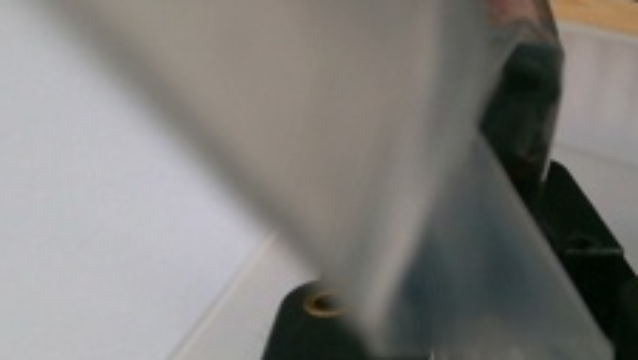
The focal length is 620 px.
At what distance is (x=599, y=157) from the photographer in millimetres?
294

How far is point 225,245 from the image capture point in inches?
12.26

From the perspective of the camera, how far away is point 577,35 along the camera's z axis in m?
0.244

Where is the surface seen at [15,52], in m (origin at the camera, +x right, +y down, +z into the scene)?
(-0.203, -0.087, 0.445)

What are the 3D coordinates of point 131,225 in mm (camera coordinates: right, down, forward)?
(-94, 23, 331)

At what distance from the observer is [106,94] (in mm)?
400

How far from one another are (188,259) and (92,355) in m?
0.058

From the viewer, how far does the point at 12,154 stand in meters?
0.379

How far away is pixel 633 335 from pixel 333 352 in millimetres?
33

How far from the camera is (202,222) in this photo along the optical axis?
0.323 metres

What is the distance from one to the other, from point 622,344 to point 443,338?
22 mm

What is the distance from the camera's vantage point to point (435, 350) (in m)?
0.079

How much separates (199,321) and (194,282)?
0.021m

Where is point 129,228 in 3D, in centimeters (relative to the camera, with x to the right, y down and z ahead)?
(-9.5, 2.4, 32.9)

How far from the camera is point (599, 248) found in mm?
78

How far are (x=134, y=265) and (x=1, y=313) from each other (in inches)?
2.44

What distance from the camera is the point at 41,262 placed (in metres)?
0.325

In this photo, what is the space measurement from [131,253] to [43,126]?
12.3 cm
